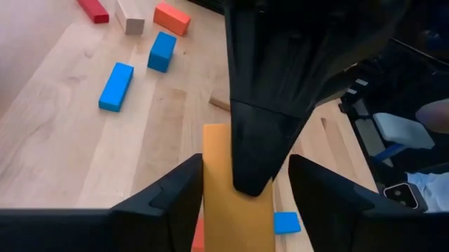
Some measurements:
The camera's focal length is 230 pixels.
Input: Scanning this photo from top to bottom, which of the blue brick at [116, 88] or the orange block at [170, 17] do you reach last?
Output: the blue brick
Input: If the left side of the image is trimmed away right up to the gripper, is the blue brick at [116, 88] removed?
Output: yes
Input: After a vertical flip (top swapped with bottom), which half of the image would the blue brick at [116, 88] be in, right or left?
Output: left
